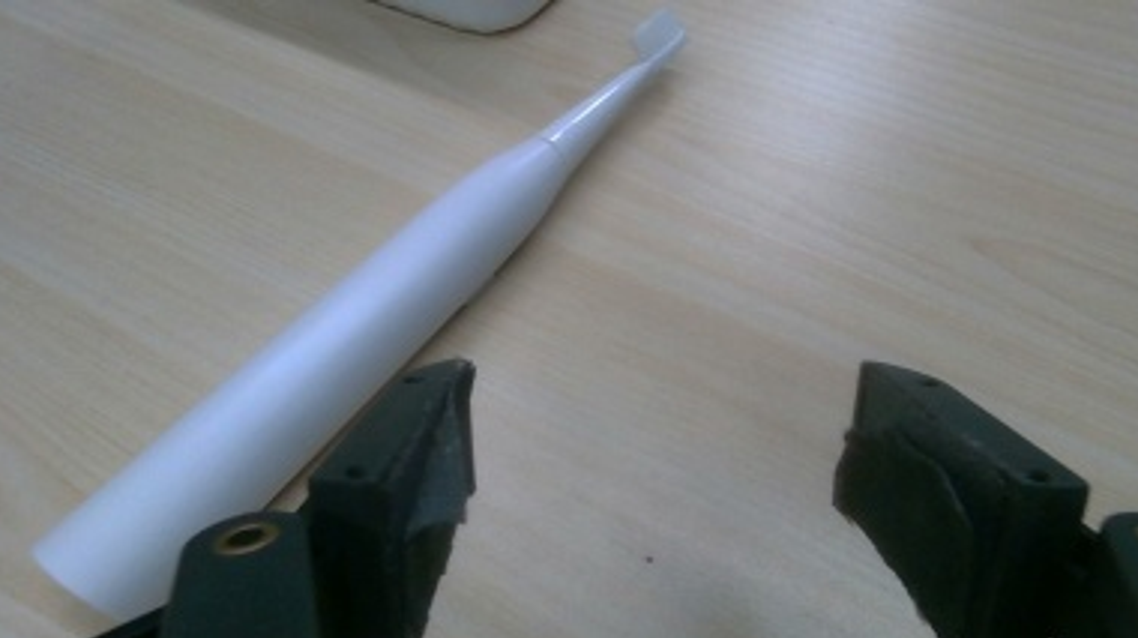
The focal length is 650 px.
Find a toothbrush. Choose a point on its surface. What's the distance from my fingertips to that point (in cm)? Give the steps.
Where the fingertips would meet: at (652, 397), depth: about 11.2 cm
Toothbrush: at (244, 441), depth: about 14.2 cm
Forward = object depth - fingertip depth = 14.2 - 11.2 = 3.0 cm
Right of the fingertips: about -8.7 cm
Down from the fingertips: about 1.2 cm
Distance = sqrt(forward^2 + right^2 + down^2) = sqrt(3.0^2 + (-8.7)^2 + 1.2^2) = 9.3 cm
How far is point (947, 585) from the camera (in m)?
0.076
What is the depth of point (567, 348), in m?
0.175
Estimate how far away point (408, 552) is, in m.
0.071
